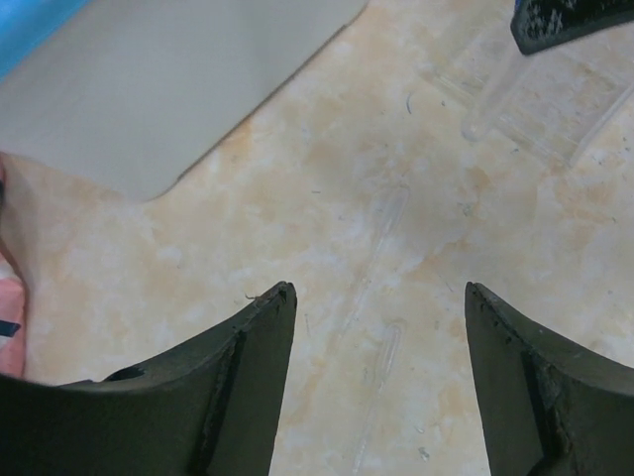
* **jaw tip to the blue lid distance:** 20.9 centimetres.
